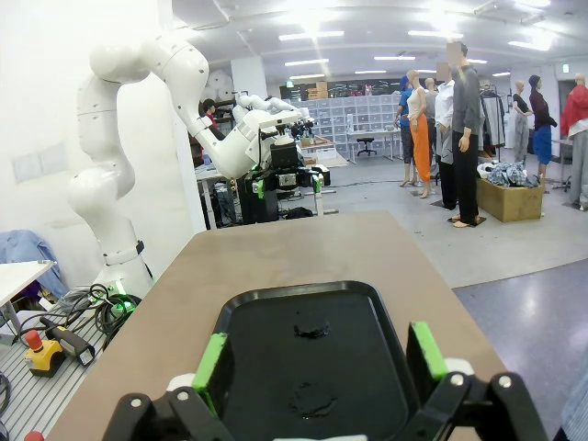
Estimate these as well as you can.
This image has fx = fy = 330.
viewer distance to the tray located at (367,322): 18 in
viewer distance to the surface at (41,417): 17 in
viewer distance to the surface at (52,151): 71 in
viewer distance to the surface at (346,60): 207 in
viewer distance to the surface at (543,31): 138 in
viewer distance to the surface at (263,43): 191 in
